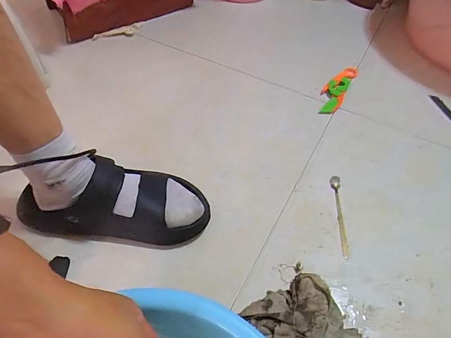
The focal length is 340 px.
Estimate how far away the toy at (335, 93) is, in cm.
76.1
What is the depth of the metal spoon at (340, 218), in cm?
57.3
